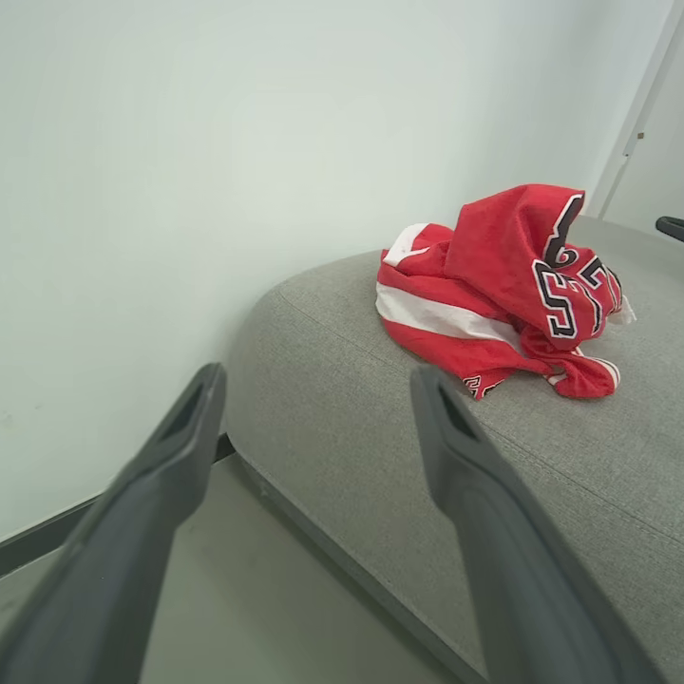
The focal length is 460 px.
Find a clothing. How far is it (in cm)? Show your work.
Position in the image: (495, 295)
Opposite edges: (407, 349), (611, 271)
Apparent size = sqrt((611 - 407)^2 + (349 - 271)^2) = 218 px
True size ≈ 18.6 cm
Distance = focal length * true size / apparent size = 460 * 18.6 / 218 = 39.2 cm
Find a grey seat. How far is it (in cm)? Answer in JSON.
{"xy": [647, 464], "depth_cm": 35.5}
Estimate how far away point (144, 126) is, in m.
0.40
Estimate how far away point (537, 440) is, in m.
0.37
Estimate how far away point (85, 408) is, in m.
0.51
